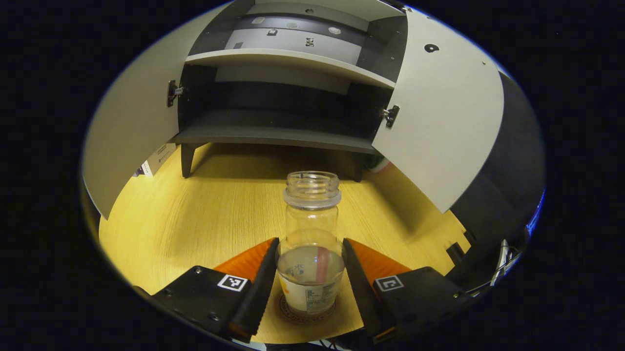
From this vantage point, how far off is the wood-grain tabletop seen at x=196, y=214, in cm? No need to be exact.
21
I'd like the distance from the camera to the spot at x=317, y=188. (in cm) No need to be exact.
10
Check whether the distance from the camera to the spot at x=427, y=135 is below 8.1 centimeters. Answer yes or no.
no
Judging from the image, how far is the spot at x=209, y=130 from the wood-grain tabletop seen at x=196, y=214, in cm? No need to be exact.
18
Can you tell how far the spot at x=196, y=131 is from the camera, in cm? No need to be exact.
23
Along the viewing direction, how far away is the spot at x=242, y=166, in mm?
351
